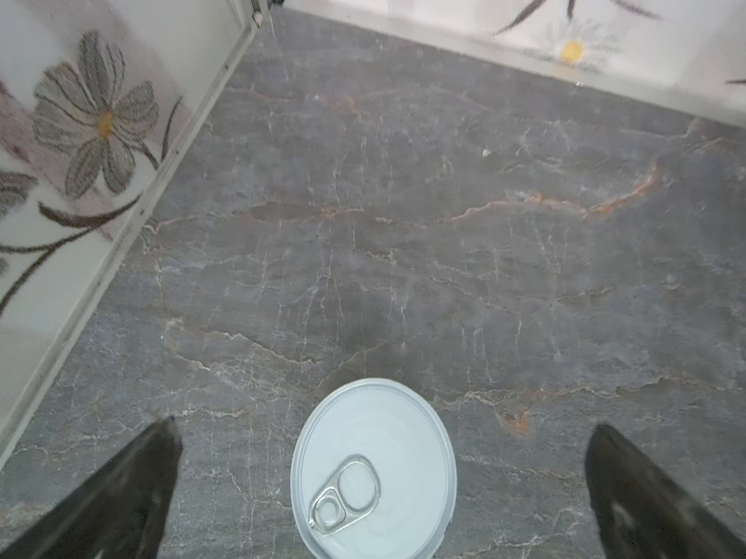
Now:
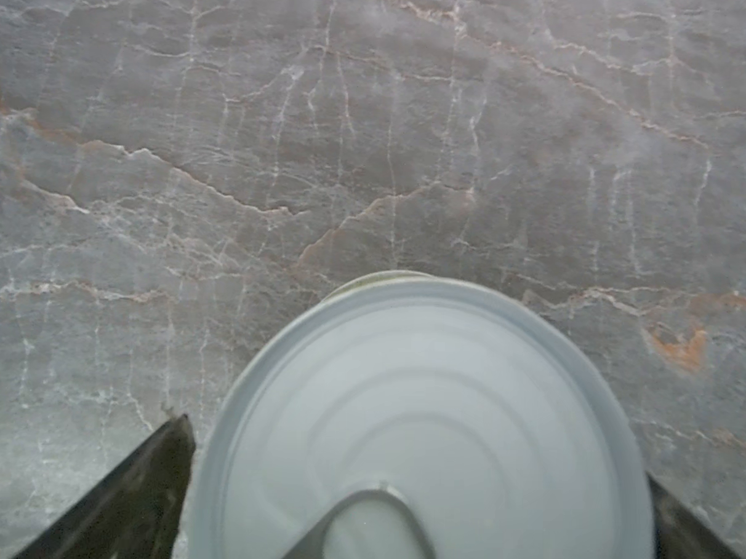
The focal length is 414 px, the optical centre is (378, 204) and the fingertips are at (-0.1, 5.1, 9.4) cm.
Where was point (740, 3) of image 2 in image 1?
[526, 241]
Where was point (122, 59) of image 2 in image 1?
[228, 289]
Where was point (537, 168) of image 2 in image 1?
[435, 330]
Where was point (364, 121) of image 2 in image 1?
[348, 312]
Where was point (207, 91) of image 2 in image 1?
[271, 302]
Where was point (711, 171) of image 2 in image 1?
[522, 326]
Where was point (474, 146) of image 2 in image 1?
[403, 321]
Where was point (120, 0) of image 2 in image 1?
[228, 259]
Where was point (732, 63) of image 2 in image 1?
[526, 271]
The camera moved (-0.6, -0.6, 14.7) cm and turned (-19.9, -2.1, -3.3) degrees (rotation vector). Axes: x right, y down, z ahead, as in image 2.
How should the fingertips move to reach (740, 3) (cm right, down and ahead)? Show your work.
Same point in image 1: (526, 241)
Lens distortion: small
Without the rotation = (526, 241) rotated by (19.9, 2.1, 3.3) degrees = (549, 104)
Parallax in x = 549 - 740 = -191 px
Pixels from centre = 549 - 378 = 171 px
Depth = (focal length * move right - pixels from centre * move ahead) / parallax = (414 * (-0.6) - 171 * 14.7) / (-191) = (-248.4 - 2513.7) / (-191) = -2762.1 / (-191) = 14.5 cm
Right of the camera ≈ 12.7 cm
Down from the camera ≈ -6.6 cm
From the fingertips = (right, down, depth) - fingertips = (12.7, -6.6, 14.5) - (-0.1, 5.1, 9.4) = (12.8, -11.7, 5.1) cm
Between the fingers? no
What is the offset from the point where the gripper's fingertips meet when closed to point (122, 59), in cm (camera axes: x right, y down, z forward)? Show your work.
Same point in image 1: (228, 289)
Lens distortion: small
Without the rotation = (228, 289) rotated by (19.9, 2.1, 3.3) degrees = (246, 135)
Parallax in x = 246 - 122 = 124 px
Pixels from centre = 246 - 378 = -132 px
Depth = (focal length * move right - pixels from centre * move ahead) / parallax = (414 * (-0.6) - (-132) * 14.7) / 124 = (-248.4 - (-1940.4)) / 124 = 1692 / 124 = 13.6 cm
Right of the camera ≈ -8.5 cm
Down from the camera ≈ -4.5 cm
From the fingertips = (right, down, depth) - fingertips = (-8.5, -4.5, 13.6) - (-0.1, 5.1, 9.4) = (-8.4, -9.6, 4.2) cm
Between the fingers? no
